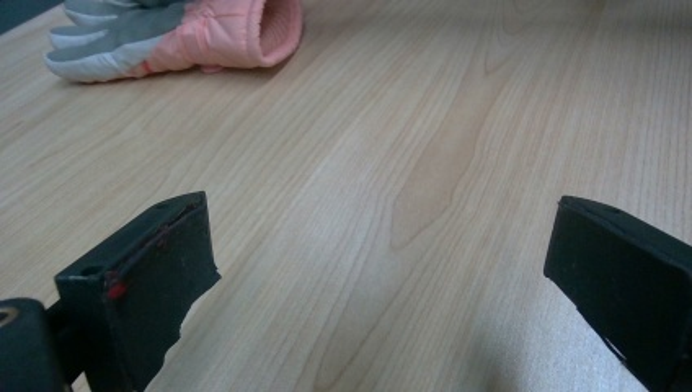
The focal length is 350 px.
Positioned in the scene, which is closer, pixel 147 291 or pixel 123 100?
pixel 147 291

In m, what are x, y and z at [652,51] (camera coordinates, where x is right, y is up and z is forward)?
(0.171, 0.080, 0.195)

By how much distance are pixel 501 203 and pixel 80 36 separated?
0.319 metres

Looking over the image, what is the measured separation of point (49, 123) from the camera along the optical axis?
0.242 meters

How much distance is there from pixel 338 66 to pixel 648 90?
16.9 cm

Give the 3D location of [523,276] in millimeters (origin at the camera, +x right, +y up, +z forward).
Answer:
(65, -29, 127)

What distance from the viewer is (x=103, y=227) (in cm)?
17.3

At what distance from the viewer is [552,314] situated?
4.64 inches

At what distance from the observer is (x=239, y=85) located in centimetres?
23.5

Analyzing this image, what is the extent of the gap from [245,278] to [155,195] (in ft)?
0.252

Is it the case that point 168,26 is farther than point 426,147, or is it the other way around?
point 168,26

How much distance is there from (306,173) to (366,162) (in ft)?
0.100

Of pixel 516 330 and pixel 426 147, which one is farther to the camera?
pixel 426 147

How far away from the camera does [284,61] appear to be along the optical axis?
24.5 centimetres

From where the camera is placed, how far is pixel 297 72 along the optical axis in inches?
9.21

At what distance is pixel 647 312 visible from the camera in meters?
0.066

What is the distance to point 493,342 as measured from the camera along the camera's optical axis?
11.5cm

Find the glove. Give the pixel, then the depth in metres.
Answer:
(203,38), 0.223 metres
